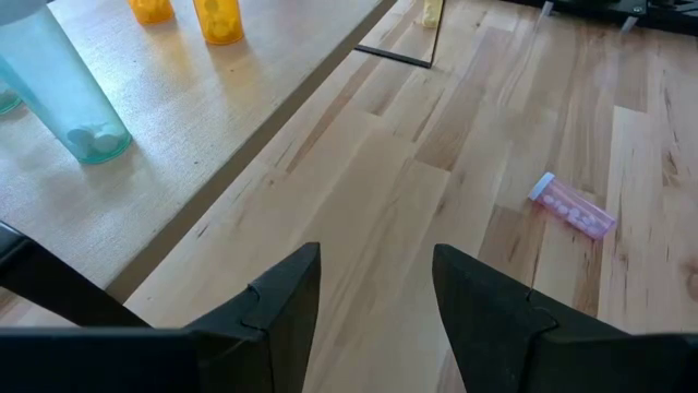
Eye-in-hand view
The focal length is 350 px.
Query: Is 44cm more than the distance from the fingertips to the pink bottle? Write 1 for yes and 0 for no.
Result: 1
